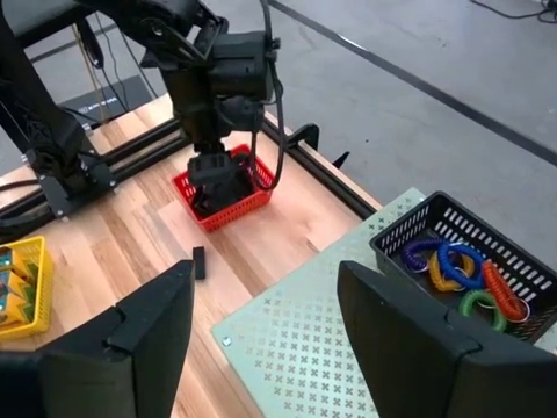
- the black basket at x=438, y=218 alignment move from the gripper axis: right 228 millimeters / down 105 millimeters
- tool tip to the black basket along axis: 309 millimeters
